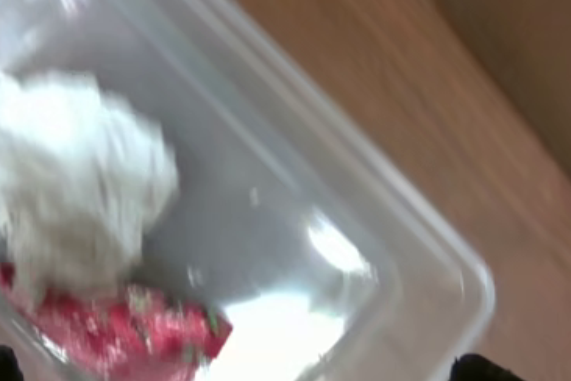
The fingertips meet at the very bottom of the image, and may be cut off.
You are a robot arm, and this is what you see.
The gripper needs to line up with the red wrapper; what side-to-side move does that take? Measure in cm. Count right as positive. -5.3
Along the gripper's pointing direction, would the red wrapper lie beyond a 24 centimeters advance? no
